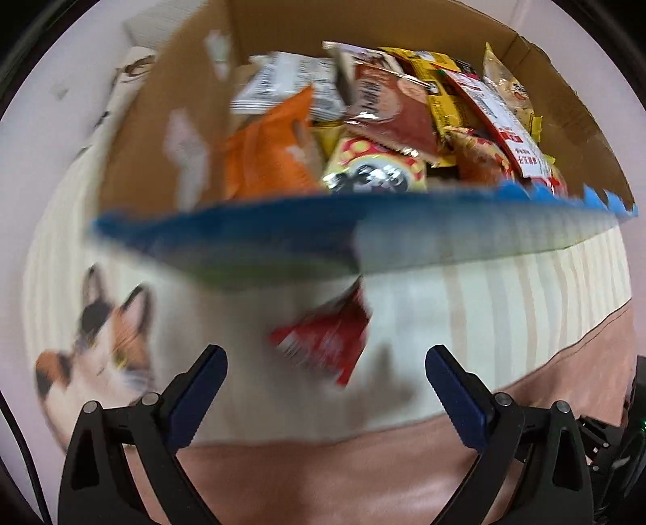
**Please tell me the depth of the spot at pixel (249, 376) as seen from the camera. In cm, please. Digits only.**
14.6

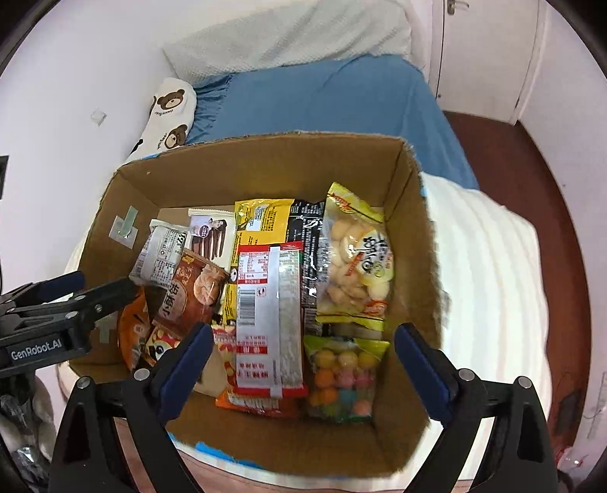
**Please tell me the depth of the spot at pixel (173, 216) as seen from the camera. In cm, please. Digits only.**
30.6

